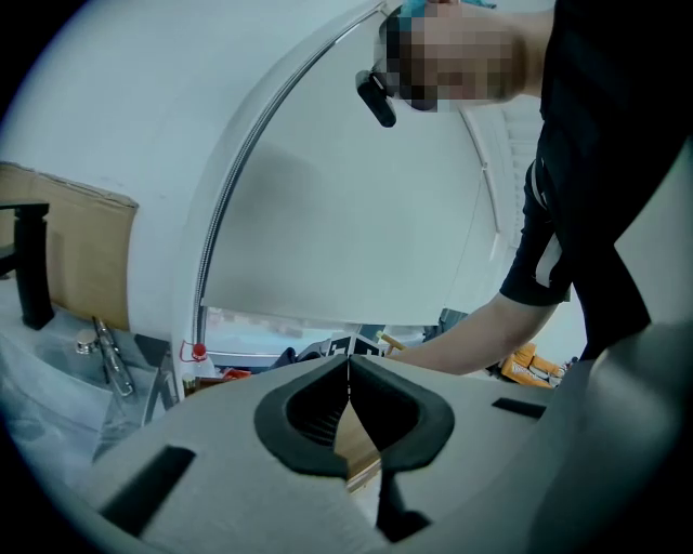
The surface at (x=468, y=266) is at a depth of 167.1 centimetres.
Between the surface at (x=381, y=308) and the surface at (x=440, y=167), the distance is 101.8 centimetres.
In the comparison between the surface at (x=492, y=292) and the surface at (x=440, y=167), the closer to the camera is the surface at (x=440, y=167).
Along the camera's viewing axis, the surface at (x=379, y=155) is 61.0 centimetres out.
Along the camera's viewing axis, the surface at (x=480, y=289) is 270.2 centimetres out.
